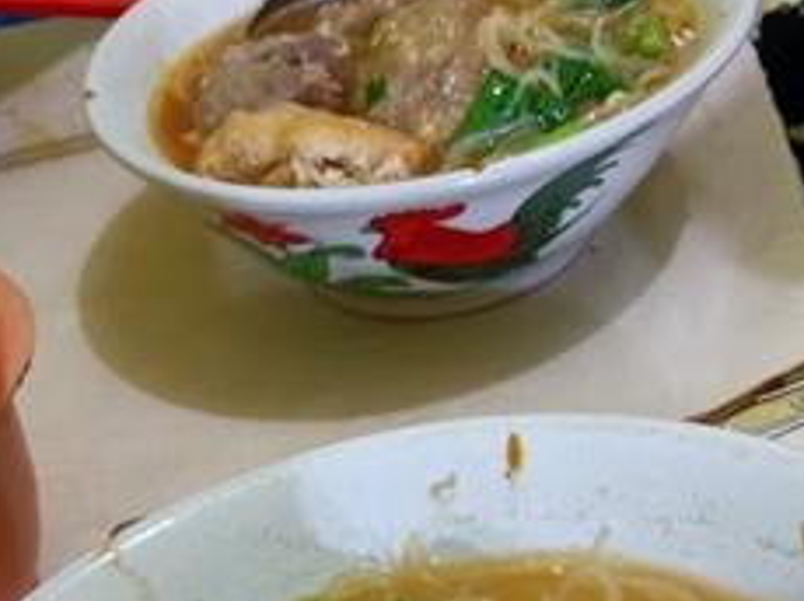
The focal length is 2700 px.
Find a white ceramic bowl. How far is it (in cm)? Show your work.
Position in the image: (438, 204)
Edge pixels: (117, 155), (746, 36)
Span in pixels = √((746 − 117)² + (155 − 36)²) = 640 px
Physical span ≈ 16.0 cm
Distance from the camera = focal length × physical span / span in pixels = 2700 × 16.0 / 640 = 67.5 cm
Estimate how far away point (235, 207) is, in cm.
65.5
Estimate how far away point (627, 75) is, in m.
0.719
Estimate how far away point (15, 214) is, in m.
0.798
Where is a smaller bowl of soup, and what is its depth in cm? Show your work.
Position in the image: (431, 85)
Edge pixels: (117, 155), (753, 15)
Span in pixels = √((753 − 117)² + (155 − 15)²) = 651 px
Physical span ≈ 17.3 cm
Distance from the camera = focal length × physical span / span in pixels = 2700 × 17.3 / 651 = 71.8 cm
